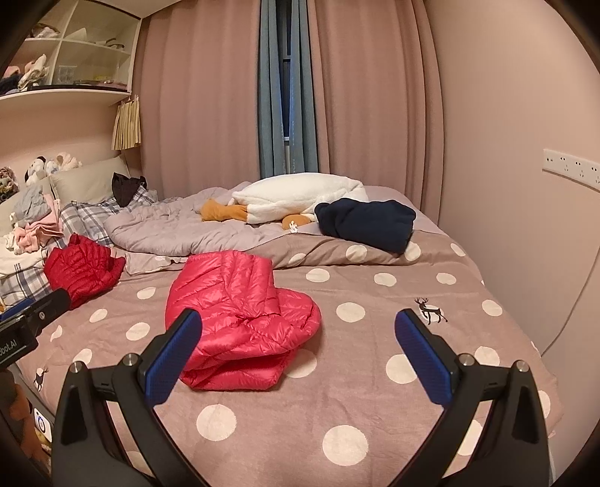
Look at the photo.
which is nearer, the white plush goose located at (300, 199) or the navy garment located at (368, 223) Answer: the navy garment
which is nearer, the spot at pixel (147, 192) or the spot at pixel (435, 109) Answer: the spot at pixel (435, 109)
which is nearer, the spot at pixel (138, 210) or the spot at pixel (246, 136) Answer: the spot at pixel (138, 210)
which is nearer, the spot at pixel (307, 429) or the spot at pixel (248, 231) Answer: the spot at pixel (307, 429)
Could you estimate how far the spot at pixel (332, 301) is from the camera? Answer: 20.7 inches
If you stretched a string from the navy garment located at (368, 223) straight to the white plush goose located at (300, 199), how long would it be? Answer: 11.0 inches
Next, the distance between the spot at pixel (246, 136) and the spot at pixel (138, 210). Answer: 31.5 inches
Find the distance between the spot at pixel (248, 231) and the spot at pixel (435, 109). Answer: 54.8 inches
